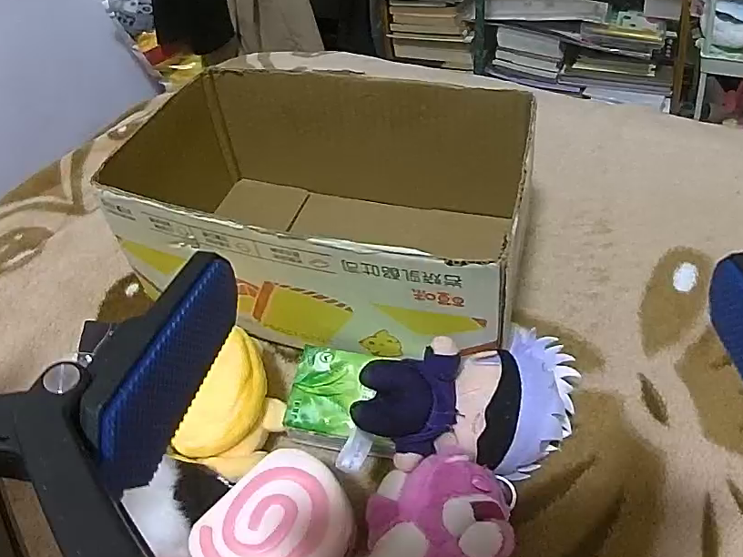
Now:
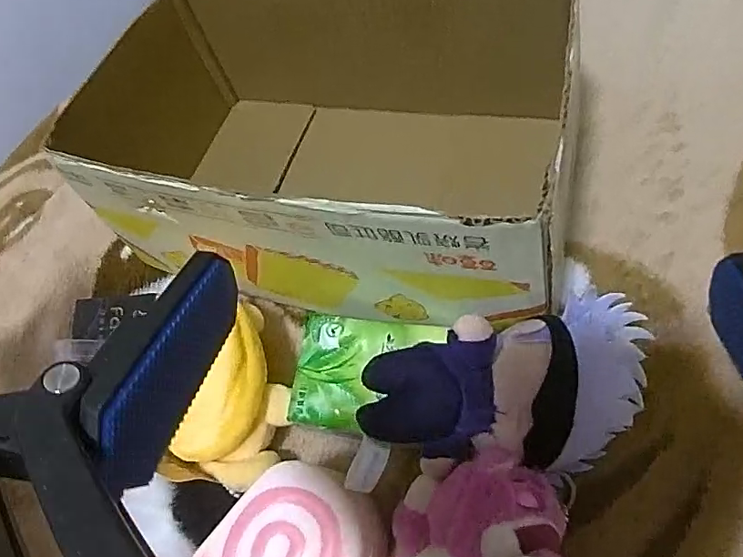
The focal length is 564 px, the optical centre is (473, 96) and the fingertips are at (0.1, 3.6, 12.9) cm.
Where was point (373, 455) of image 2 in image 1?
[360, 443]
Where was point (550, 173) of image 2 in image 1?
[507, 237]
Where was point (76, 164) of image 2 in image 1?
[127, 198]
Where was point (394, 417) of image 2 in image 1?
[379, 413]
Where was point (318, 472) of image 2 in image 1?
[311, 457]
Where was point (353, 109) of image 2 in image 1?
[341, 197]
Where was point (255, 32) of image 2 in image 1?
[267, 122]
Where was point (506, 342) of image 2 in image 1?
[467, 363]
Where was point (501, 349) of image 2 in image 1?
[463, 369]
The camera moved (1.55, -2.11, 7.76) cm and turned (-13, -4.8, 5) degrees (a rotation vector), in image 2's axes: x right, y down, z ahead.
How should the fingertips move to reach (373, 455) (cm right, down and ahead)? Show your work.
Match in image 1: (360, 443)
Lens distortion: significant, but it mostly cancels in the depth
Without the rotation = (360, 443) rotated by (13, 4.8, -5) degrees = (439, 289)
Shift in y = 289 - 455 = -166 px
Pixels from centre = 289 - 96 = 193 px
Depth = (focal length × move down - pixels from centre × move ahead) / shift = (564 × (-2.11) - 193 × 7.76) / (-166) = (-1190.04 - 1497.68) / (-166) = -2687.72 / (-166) = 16.2 cm
Right of the camera ≈ -3.4 cm
Down from the camera ≈ 12.3 cm
From the fingertips = (right, down, depth) - fingertips = (-3.4, 12.3, 16.2) - (0.1, 3.6, 12.9) = (-3.5, 8.7, 3.3) cm
Between the fingers? no
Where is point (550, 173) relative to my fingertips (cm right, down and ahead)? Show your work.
Match in image 1: (507, 237)
Lens distortion: small
Without the rotation = (507, 237) rotated by (13, 4.8, -5) degrees = (560, 102)
Shift in y = 102 - 173 = -71 px
Pixels from centre = 102 - 96 = 6 px
Depth = (focal length × move down - pixels from centre × move ahead) / shift = (564 × (-2.11) - 6 × 7.76) / (-71) = (-1190.04 - 46.56) / (-71) = -1236.6 / (-71) = 17.4 cm
Right of the camera = (x - centre x) × depth / focal length = (550 - 473) × 17.4 / 564 = 2.4 cm
Down from the camera = (y - centre y) × depth / focal length = (173 - 96) × 17.4 / 564 = 2.4 cm
From the fingertips = (right, down, depth) - fingertips = (2.4, 2.4, 17.4) - (0.1, 3.6, 12.9) = (2.3, -1.2, 4.5) cm
Between the fingers? no
